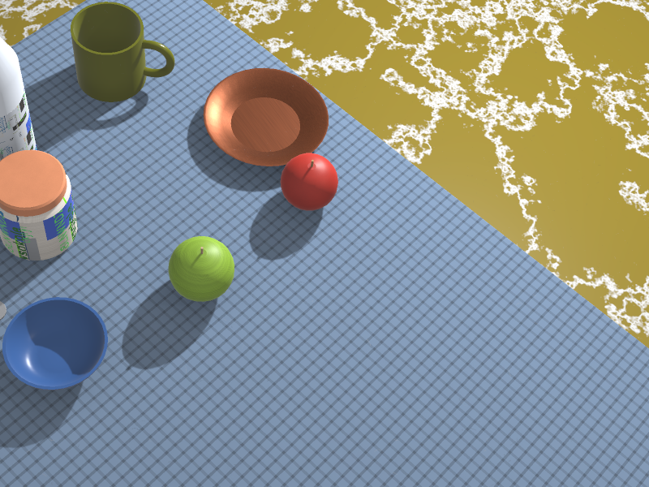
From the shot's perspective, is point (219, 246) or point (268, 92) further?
point (268, 92)

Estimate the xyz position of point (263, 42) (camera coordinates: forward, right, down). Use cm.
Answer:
(229.2, -13.3, -43.6)

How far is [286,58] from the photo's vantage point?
2275 mm

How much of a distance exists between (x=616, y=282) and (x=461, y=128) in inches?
17.91

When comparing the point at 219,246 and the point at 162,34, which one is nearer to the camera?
the point at 219,246

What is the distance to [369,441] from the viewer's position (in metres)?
1.048

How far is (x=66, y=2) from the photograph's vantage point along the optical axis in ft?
7.530

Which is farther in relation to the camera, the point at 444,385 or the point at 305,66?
the point at 305,66

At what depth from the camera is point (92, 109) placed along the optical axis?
123.1cm

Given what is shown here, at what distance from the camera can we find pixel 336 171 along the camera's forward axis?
3.835 ft

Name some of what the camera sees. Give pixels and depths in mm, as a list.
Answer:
- jar [36, 205]: 1039 mm
- mug [111, 36]: 1259 mm

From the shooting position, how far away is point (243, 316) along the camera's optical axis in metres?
1.108

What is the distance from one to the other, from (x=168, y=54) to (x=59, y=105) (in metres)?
0.143

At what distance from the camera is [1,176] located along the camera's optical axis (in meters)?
1.052

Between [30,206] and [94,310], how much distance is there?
12.0cm

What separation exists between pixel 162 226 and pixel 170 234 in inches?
0.54

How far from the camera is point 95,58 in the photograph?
1178 mm

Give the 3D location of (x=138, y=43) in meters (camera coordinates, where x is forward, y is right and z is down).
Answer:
(1.189, -0.210, -0.225)
